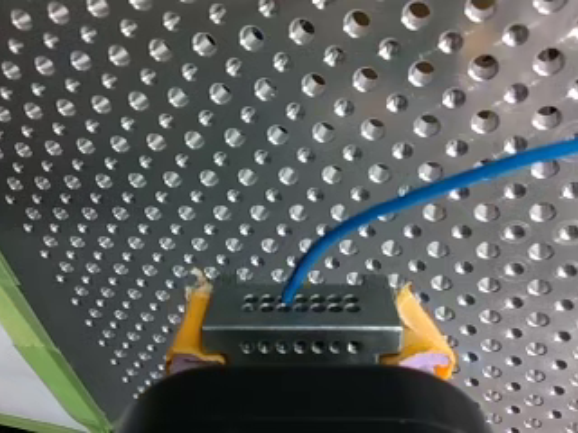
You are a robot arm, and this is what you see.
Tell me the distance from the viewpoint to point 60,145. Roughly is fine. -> approximately 0.27 meters
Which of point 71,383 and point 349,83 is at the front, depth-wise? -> point 349,83
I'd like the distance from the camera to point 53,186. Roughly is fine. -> approximately 0.29 meters
